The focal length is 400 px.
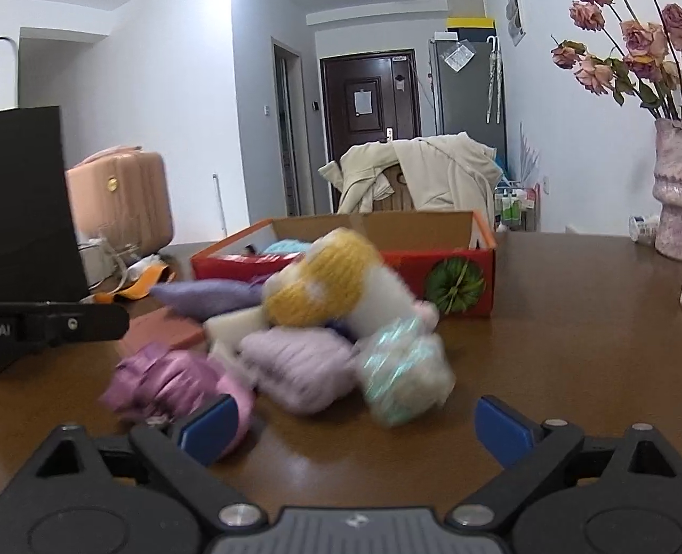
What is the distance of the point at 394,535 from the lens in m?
0.05

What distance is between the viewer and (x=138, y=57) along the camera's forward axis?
2.70 m

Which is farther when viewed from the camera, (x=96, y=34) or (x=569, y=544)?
(x=96, y=34)

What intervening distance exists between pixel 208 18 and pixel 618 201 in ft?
9.86

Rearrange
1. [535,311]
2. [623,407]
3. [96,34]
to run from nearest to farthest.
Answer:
1. [623,407]
2. [535,311]
3. [96,34]

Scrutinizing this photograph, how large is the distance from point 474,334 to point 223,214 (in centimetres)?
290.6

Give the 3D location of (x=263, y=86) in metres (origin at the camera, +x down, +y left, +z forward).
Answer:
(-1.652, 0.678, 3.112)

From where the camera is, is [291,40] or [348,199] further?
[291,40]

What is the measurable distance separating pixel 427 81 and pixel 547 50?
3.15m

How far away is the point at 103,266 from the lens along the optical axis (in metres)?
0.64

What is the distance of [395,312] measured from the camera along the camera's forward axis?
0.901 ft

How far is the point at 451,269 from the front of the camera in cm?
36.5

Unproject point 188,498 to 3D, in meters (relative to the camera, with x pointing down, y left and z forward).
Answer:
(0.039, 0.028, 0.059)

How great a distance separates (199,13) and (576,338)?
10.930ft

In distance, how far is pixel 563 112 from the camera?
1318mm

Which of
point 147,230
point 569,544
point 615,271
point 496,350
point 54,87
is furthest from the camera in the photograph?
point 54,87

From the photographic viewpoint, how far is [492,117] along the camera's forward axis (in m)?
2.71

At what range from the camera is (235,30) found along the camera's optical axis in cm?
254.2

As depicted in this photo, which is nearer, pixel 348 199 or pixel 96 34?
pixel 348 199

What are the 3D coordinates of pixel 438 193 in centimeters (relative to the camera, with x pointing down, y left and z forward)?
(-25.7, -29.6, 117.2)

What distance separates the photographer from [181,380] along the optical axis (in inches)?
8.57

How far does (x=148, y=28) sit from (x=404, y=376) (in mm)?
3644

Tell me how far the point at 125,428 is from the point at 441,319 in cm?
29.6
